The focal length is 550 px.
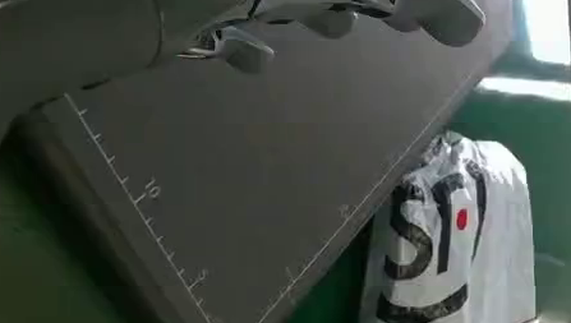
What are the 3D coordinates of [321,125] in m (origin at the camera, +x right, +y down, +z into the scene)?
(0.017, -0.016, 0.249)

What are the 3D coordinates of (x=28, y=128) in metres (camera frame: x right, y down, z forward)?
(-0.071, -0.009, 0.162)

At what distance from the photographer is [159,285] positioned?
19.9 cm

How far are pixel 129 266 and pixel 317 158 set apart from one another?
9.6 cm

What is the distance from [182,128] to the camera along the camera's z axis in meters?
0.19

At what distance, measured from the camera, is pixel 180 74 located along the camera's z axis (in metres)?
0.19

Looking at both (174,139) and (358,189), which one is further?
(358,189)

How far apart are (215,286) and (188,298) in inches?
0.46

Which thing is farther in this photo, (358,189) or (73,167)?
(358,189)

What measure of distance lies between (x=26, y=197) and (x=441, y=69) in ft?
0.82

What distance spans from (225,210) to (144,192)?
36 millimetres

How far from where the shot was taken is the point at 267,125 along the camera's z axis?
0.729 feet

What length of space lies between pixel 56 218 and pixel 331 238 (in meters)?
0.12

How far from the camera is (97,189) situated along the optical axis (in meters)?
0.17

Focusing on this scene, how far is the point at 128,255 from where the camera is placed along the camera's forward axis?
0.623ft

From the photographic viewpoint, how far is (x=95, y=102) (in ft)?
0.55

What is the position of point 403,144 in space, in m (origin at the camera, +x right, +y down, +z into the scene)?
(0.069, -0.010, 0.312)

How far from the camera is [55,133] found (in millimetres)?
164

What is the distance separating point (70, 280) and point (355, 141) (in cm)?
14.2

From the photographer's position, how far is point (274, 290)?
0.24 metres
